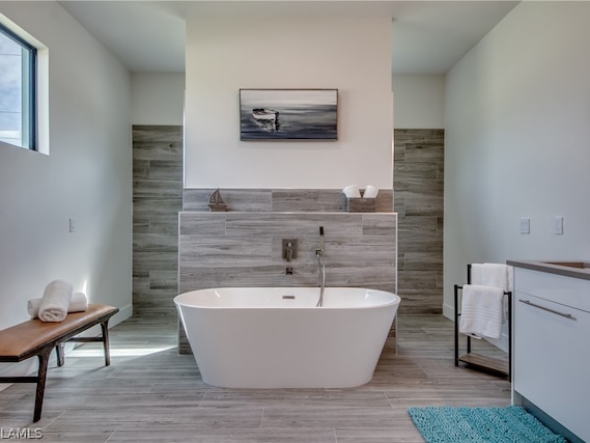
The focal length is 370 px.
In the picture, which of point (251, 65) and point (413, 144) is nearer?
point (251, 65)

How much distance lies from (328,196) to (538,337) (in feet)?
6.14

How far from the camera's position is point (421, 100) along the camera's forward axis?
4461 millimetres

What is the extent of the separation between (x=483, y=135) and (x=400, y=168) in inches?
41.6

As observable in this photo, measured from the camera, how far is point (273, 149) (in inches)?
131

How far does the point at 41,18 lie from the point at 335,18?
7.66 feet

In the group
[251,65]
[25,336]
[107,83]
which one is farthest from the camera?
[107,83]

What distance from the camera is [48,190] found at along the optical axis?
2.95 meters

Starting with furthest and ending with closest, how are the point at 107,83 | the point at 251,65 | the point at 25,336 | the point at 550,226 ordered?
the point at 107,83 → the point at 251,65 → the point at 550,226 → the point at 25,336

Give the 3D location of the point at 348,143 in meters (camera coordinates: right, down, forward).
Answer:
(0.48, -0.69, 3.31)

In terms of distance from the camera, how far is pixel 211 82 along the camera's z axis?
10.9ft

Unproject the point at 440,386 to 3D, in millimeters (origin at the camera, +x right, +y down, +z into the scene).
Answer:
(998, 1131, 2553)

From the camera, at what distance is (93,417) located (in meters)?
2.17

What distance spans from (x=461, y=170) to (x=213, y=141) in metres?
2.65

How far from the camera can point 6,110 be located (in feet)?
8.78

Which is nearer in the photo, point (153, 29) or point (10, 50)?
point (10, 50)

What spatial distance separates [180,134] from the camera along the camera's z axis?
4.47 metres

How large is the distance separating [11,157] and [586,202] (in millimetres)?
3801

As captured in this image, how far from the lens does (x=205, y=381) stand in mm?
2600

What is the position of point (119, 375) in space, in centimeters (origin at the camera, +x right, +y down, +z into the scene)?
(-128, 112, 275)

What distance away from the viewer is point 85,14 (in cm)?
323

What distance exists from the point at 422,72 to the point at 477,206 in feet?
5.76
